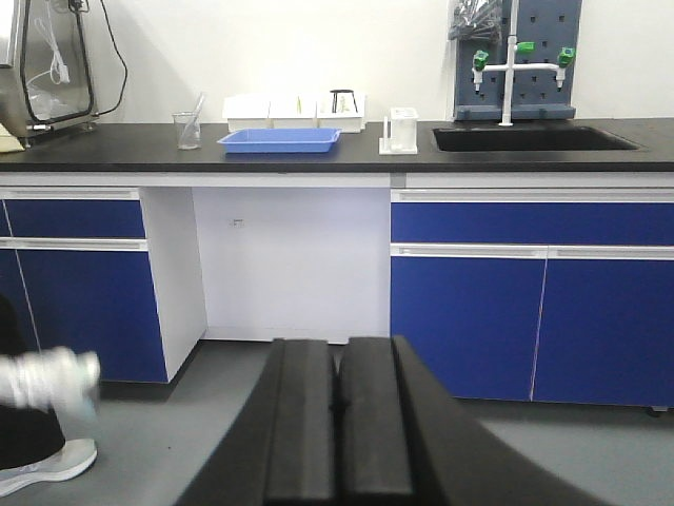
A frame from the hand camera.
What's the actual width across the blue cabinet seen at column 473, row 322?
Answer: 15.0 inches
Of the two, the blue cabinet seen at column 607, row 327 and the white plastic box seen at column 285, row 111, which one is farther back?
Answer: the white plastic box
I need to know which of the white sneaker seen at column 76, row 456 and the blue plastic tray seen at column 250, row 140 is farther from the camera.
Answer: the blue plastic tray
